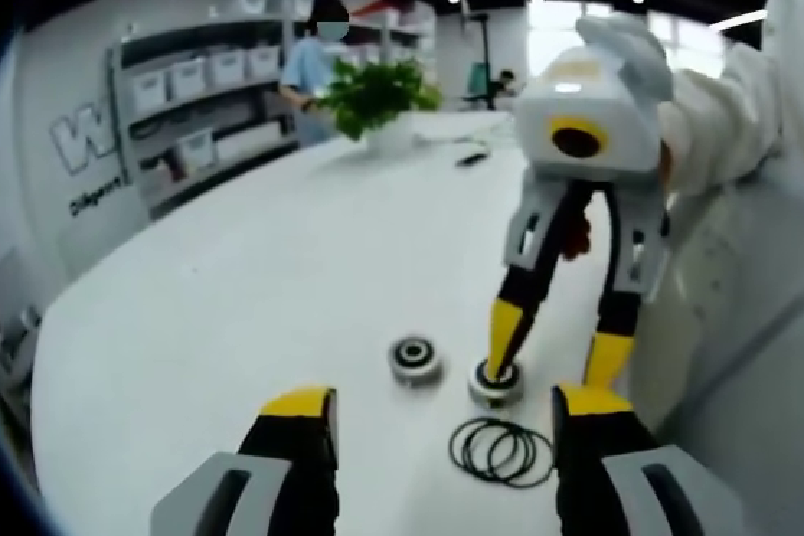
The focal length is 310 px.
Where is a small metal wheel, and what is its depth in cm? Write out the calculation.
Position in the image: (417, 365)
Edges: (389, 360), (441, 360)
Apparent size = 441 − 389 = 52 px
Actual size ≈ 3.9 cm
Depth = focal length × actual size / apparent size = 310 × 3.9 / 52 = 23.2 cm
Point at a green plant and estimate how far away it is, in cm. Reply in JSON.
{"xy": [368, 95], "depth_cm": 75.3}
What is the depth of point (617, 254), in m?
0.144
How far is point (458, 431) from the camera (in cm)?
18.1
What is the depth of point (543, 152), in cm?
14.3
